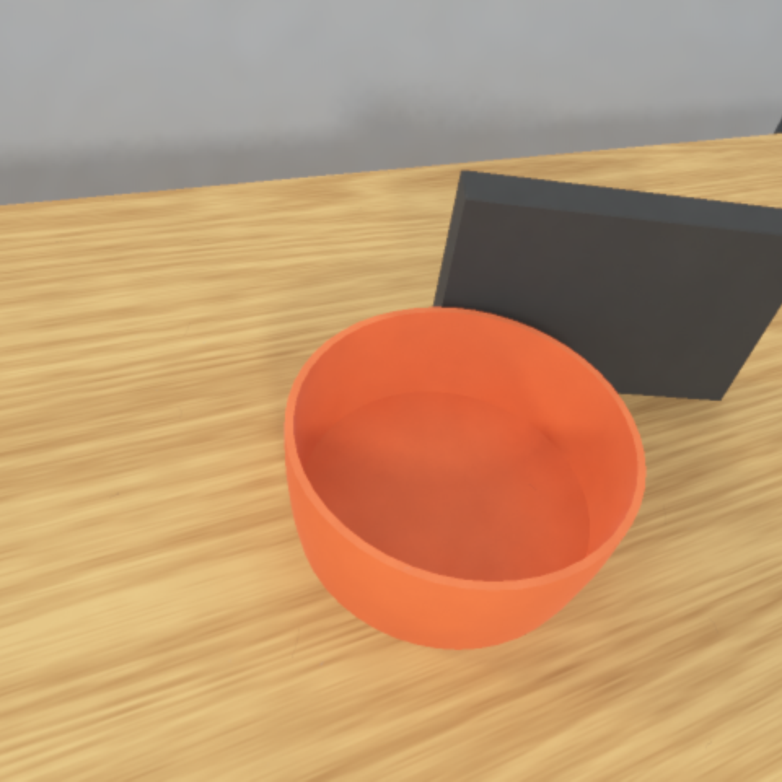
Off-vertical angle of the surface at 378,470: 90 degrees
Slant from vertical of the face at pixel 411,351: 5 degrees
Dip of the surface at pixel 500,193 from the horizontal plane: 1 degree
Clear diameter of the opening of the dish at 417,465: 12 cm
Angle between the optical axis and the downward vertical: 44 degrees
